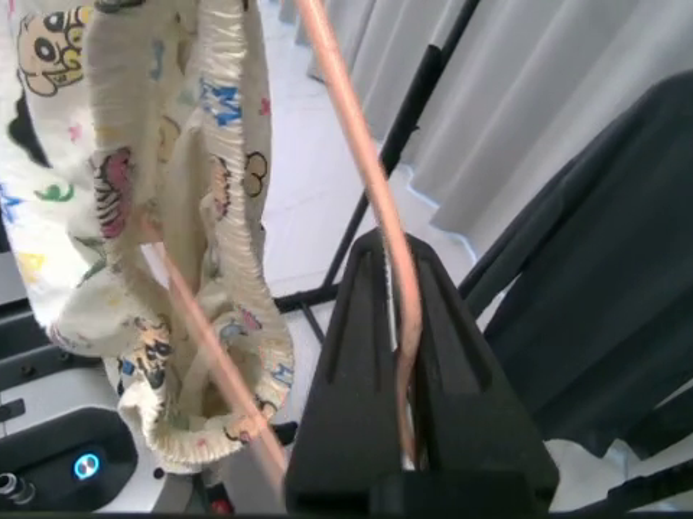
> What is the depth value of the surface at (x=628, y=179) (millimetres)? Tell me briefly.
I'd estimate 470 millimetres.
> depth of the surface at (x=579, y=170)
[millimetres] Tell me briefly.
I'd estimate 479 millimetres.
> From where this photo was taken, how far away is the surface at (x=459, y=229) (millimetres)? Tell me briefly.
Roughly 1654 millimetres from the viewpoint.
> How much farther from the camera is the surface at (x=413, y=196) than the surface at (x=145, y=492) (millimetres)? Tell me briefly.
Roughly 1470 millimetres.
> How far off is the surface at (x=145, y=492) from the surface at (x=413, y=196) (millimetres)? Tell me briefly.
My estimate is 1571 millimetres.
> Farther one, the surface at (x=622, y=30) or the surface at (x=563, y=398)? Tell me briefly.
I think the surface at (x=622, y=30).
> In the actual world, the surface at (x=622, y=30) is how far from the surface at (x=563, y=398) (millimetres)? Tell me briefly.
Roughly 890 millimetres in a straight line.
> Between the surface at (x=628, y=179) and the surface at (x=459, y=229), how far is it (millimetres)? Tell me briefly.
Best guess: 1189 millimetres.
